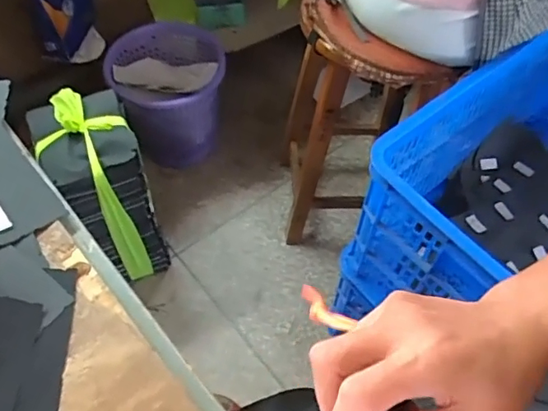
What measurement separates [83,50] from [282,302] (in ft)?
2.780

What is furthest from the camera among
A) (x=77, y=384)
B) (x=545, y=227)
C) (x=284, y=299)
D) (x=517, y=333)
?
(x=284, y=299)

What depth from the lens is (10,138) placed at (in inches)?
19.55

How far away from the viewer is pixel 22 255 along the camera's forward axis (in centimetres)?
42.2

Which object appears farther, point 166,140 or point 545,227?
point 166,140

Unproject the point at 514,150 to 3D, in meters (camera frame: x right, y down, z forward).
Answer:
(0.488, -0.111, 1.078)

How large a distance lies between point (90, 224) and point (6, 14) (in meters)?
0.792

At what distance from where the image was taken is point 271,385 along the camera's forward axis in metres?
1.144

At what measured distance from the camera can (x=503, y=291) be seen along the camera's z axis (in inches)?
11.39

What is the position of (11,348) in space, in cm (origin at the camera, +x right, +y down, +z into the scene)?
(-18.7, 10.2, 37.9)

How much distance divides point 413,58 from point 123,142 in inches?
20.41

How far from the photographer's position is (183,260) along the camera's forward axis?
1.331m

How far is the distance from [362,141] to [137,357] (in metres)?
1.172

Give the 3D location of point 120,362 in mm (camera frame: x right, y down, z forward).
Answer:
(-110, 113, 383)

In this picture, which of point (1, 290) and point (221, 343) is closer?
point (1, 290)

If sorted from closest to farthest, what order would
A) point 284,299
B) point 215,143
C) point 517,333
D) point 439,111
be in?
point 517,333 → point 439,111 → point 284,299 → point 215,143

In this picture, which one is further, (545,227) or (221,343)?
(221,343)

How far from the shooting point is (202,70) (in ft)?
4.883

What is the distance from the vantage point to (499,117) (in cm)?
100.4

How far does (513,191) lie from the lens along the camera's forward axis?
101.4cm

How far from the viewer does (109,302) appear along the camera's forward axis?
0.411 meters

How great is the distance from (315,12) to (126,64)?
729 millimetres

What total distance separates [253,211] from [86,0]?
0.738 metres
